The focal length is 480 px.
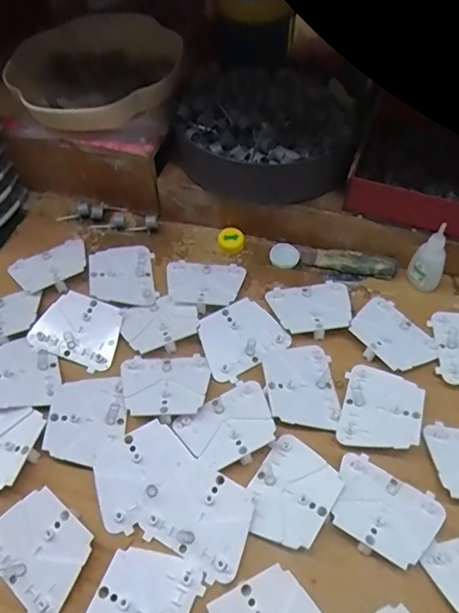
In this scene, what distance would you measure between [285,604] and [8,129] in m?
0.537

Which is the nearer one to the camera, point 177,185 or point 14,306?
point 14,306

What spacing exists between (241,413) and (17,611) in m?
0.217

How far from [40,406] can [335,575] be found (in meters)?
0.273

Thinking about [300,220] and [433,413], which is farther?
[300,220]

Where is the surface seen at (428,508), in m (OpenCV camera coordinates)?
(0.154, 0.156, 0.370)

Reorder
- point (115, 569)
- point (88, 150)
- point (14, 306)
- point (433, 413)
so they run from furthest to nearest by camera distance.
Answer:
1. point (88, 150)
2. point (14, 306)
3. point (433, 413)
4. point (115, 569)

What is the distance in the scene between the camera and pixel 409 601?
33.7cm

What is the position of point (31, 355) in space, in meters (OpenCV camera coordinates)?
(-0.183, 0.046, 0.443)

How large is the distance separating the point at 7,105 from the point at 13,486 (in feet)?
1.305

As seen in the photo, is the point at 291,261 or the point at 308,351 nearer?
the point at 308,351

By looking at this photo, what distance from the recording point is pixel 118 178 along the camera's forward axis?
21.90 inches

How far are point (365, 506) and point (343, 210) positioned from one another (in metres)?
0.286

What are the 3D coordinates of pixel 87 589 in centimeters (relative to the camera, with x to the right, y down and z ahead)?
(-10.3, 20.5, 34.7)

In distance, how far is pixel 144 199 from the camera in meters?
0.566

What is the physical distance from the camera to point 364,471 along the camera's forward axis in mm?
388

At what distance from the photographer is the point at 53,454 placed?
0.392m

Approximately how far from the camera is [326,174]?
0.494 meters

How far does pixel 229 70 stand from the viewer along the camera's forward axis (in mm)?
575

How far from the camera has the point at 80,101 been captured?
0.557 meters

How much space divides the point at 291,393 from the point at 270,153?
9.61 inches

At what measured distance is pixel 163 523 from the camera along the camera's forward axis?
0.366 meters

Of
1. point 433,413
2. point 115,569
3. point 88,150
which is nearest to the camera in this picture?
point 115,569
